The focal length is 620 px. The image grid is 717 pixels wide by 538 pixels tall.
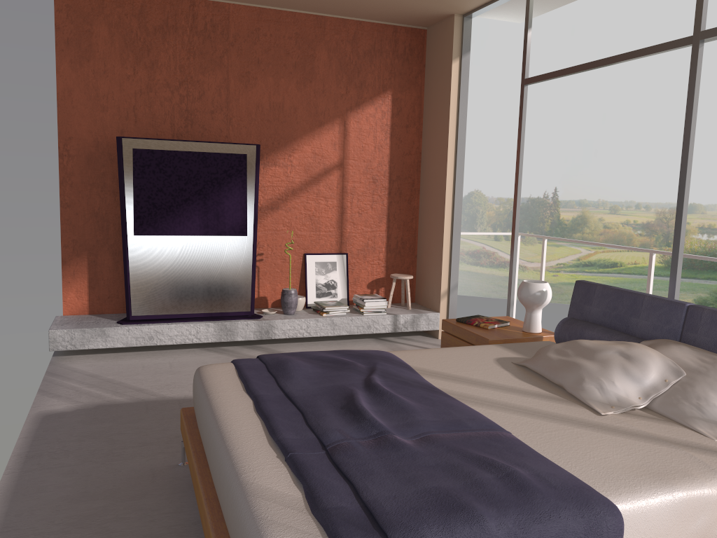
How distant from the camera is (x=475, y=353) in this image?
3552 mm

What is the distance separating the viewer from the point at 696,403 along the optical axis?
8.38 feet

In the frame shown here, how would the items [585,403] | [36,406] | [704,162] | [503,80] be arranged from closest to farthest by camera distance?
[585,403]
[36,406]
[704,162]
[503,80]

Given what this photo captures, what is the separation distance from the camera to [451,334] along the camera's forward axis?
4.41 m

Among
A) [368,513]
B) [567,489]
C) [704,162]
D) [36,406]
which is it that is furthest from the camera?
[704,162]

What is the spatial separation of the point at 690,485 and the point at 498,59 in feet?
71.8

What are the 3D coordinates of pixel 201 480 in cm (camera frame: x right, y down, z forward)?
(-63, 84, 247)

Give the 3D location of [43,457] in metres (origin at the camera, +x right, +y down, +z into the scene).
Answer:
(-1.68, 1.01, 3.32)

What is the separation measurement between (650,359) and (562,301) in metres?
20.3

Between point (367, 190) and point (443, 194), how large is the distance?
800 mm

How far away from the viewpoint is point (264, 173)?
604cm

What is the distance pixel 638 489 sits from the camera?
1964mm

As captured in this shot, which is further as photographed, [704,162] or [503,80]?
[503,80]

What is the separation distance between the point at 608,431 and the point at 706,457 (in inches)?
13.5

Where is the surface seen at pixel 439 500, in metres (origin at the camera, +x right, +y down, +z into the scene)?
(0.23, 0.66, 1.78)

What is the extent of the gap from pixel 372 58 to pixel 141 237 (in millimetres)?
2898

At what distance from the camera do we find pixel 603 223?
21.4 m

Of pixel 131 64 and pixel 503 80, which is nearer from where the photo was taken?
pixel 131 64

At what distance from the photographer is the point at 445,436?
2.26 m

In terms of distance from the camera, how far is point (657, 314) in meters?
3.28

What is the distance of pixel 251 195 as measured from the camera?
18.4 feet

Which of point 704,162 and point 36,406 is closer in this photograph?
point 36,406

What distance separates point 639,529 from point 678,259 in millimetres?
2206
